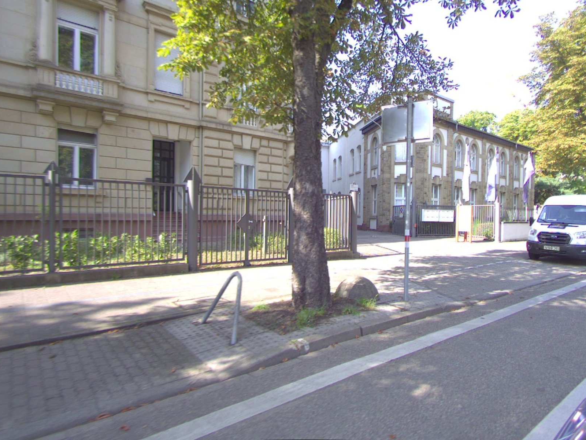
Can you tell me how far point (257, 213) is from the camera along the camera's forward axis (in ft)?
31.9

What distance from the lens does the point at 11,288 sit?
652 centimetres

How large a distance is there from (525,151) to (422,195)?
713 inches

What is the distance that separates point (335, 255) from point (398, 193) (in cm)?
1597

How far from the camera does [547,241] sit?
12.3m

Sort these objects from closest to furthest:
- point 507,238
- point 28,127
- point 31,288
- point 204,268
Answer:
point 31,288, point 204,268, point 28,127, point 507,238

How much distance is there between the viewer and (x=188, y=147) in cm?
1499

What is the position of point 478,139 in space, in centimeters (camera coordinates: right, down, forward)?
(1505, -632, 2887)

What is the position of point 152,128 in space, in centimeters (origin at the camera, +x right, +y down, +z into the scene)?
(-520, -326, 1371)

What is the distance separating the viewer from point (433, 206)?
1004 inches

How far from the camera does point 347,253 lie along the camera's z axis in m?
11.5

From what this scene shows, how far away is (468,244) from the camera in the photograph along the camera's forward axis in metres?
16.4

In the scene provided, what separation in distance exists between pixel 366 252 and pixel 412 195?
13.4m

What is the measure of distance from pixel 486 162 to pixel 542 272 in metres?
22.6

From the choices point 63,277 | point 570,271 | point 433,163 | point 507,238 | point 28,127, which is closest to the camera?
point 63,277

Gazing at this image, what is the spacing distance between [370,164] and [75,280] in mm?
23924

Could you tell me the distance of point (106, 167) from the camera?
1284cm

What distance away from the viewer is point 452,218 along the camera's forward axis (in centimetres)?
2079

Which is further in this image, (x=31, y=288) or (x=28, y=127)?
(x=28, y=127)

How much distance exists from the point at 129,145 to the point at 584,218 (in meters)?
16.9

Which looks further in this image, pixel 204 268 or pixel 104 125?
pixel 104 125

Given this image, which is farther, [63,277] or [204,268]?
[204,268]

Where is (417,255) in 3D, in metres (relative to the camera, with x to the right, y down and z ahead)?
(4.28, 1.18, 12.30)
